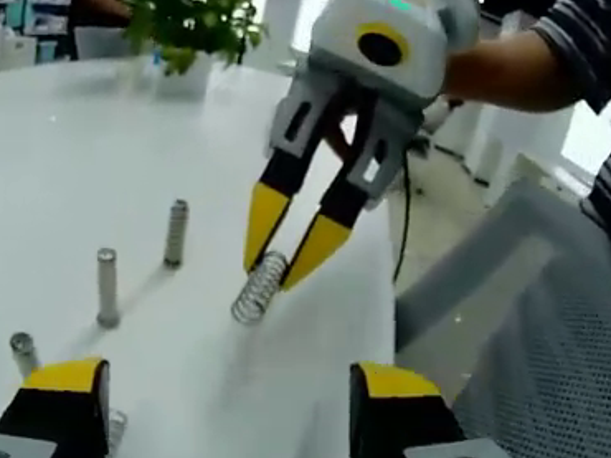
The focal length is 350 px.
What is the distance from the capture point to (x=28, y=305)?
0.588ft

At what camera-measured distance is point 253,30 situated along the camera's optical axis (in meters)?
0.833

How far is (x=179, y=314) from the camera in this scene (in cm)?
22.8

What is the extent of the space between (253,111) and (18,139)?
0.577m

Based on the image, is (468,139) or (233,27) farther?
(468,139)

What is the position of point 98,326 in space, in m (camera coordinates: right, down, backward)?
(-0.131, 0.067, -0.192)

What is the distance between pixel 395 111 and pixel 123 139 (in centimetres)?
43.7

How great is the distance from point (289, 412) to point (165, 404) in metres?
0.072

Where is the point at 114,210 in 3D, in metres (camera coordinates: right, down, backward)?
(-0.187, -0.016, -0.309)

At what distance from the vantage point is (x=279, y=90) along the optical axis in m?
1.282

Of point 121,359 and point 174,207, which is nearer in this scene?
point 121,359

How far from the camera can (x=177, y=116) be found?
646 millimetres

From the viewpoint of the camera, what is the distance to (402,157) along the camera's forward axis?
19.8 cm

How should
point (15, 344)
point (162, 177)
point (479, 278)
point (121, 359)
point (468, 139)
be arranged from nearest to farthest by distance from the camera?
1. point (15, 344)
2. point (121, 359)
3. point (479, 278)
4. point (162, 177)
5. point (468, 139)

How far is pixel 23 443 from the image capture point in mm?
47

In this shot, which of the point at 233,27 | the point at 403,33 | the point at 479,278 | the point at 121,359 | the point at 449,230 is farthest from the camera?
the point at 449,230

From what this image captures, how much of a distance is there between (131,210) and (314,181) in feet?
0.925

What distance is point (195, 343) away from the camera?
0.213m

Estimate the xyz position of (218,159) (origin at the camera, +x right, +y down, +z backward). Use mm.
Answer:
(-126, -102, -494)

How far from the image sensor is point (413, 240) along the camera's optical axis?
2.339 metres

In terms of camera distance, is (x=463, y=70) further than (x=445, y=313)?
No

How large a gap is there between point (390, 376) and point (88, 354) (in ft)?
0.569

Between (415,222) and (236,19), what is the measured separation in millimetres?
2187
